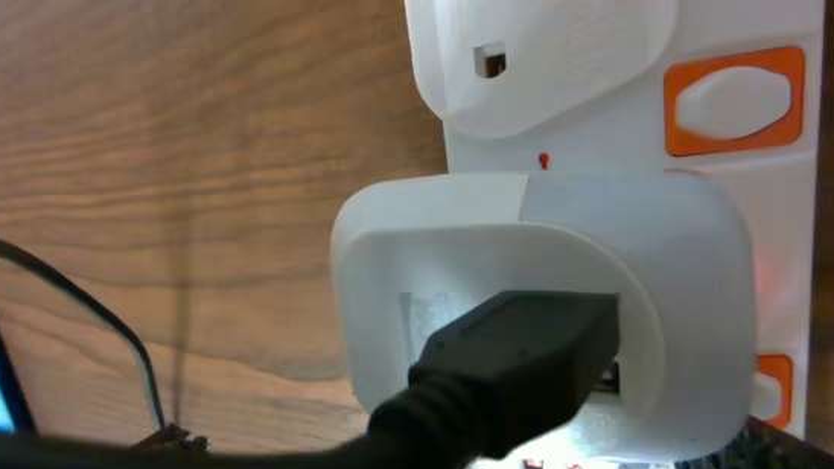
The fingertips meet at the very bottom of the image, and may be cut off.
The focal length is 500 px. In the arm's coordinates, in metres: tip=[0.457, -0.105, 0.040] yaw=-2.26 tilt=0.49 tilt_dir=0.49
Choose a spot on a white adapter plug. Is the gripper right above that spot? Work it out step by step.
White adapter plug: pixel (448, 238)
Going straight down, the gripper lands at: (498, 353)
Gap right in the image ≈ 0.011 m, after correcting for the viewing angle (in raw pixels, the point is left of the landing spot)
Gap up in the image ≈ 0.044 m
Image right, in the arm's axes = (cos(yaw), sin(yaw)) = (cos(-2.26), sin(-2.26)) = (-0.636, -0.772)
Image up, in the arm's axes = (-sin(yaw), cos(yaw)) = (0.772, -0.636)
Move = gap right · image right + gap up · image up = 0.011 · (-0.636, -0.772) + 0.044 · (0.772, -0.636) = (0.027, -0.036) m
Goal = tip + move = (0.457, -0.105) + (0.027, -0.036) = (0.484, -0.141) m
Length of the move = √(0.027² + (-0.036)²) = 0.045 m
Lined up (within 0.02 m)? 0.045 ≥ 0.02, so no
